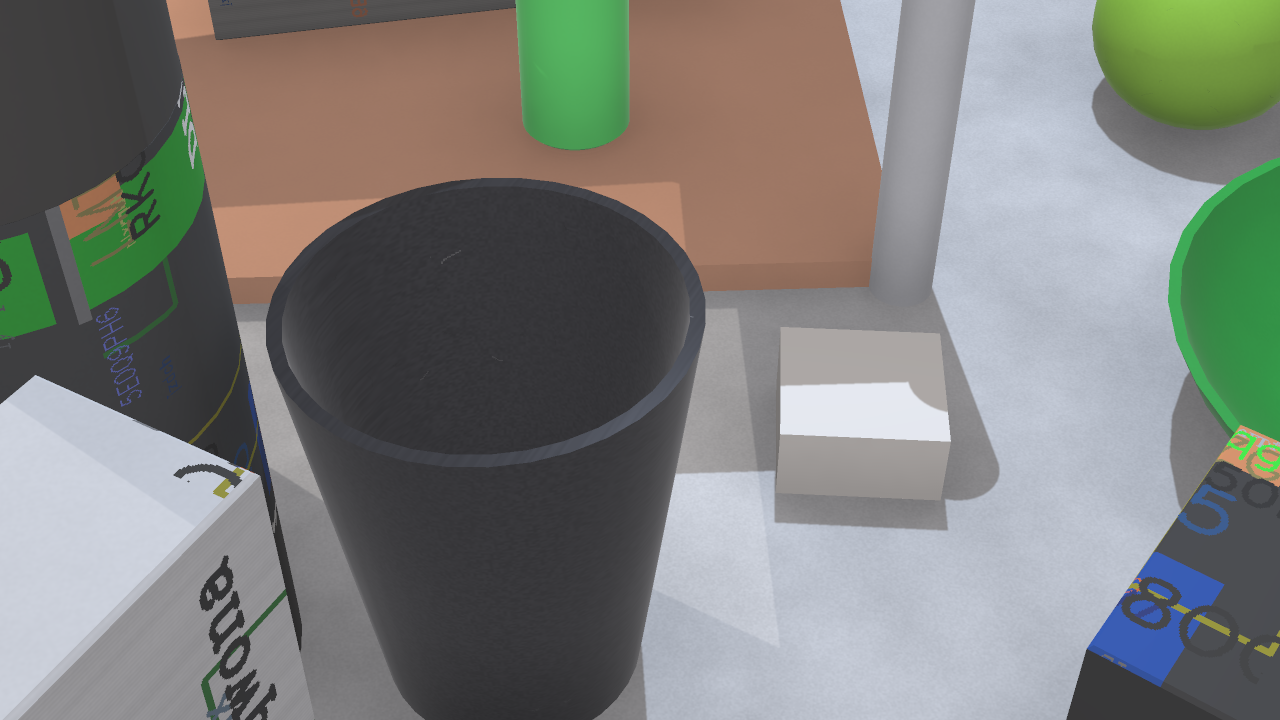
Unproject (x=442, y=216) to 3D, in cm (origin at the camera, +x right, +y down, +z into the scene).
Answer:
(-4.1, -3.0, 35.0)

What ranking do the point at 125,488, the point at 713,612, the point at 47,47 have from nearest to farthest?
the point at 125,488
the point at 47,47
the point at 713,612

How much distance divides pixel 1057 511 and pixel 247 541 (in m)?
0.262

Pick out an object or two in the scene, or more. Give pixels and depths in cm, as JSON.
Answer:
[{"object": "cup", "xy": [487, 371], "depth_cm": 37.5}]

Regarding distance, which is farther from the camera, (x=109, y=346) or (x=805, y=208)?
(x=805, y=208)

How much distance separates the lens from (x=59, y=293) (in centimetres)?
27.2

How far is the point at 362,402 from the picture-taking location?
0.358 m

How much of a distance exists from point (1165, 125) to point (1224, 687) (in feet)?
0.962

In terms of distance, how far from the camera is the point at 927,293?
475 millimetres

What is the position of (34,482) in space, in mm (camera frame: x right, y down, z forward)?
(-71, 14, 199)

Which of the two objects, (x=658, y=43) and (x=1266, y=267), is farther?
(x=658, y=43)

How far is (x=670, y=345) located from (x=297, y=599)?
12.0 cm

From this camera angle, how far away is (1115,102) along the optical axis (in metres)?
0.548

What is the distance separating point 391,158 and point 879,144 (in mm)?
152

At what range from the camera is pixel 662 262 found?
33.6cm

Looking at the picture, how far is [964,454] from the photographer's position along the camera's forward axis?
0.431 meters

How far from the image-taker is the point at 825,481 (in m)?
0.418

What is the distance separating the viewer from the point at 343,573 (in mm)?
403
